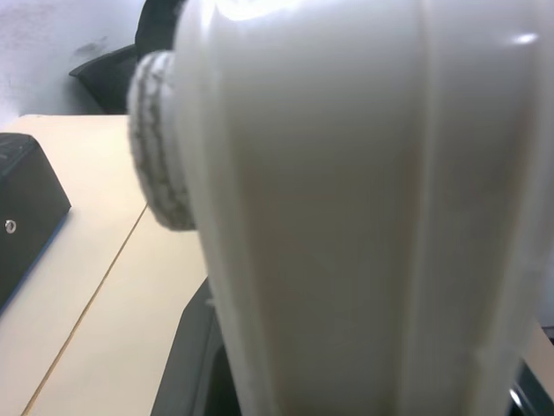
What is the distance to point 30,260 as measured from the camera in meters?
0.35

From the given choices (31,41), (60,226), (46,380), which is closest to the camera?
(46,380)

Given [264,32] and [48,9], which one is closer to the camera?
[264,32]

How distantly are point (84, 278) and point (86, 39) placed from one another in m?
0.66

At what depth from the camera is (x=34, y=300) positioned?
0.32 meters

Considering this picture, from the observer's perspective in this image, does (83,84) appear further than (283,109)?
Yes

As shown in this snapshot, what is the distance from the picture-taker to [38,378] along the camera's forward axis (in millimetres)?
266

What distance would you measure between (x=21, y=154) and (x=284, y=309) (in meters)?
0.39

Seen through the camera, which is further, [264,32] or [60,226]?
[60,226]

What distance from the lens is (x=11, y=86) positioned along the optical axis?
614 millimetres

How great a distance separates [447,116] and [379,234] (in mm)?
19

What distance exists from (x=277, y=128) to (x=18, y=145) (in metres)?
0.40

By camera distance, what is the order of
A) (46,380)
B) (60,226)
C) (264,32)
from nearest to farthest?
(264,32)
(46,380)
(60,226)

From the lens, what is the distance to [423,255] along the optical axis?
2.08 inches

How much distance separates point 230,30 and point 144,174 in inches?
0.95

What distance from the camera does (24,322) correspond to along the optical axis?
304mm

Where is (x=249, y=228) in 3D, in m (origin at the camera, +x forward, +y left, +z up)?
(0.051, 0.004, -0.003)

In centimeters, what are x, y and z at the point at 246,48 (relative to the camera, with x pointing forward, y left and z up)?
(4.6, 0.4, 2.1)

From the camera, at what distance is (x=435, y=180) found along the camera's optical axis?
0.05 meters

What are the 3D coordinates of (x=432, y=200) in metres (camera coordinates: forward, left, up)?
(0.050, -0.023, 0.001)

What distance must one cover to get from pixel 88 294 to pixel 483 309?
350 mm

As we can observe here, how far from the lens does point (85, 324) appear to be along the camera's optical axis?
0.990 ft

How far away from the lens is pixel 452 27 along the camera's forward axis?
0.150 feet
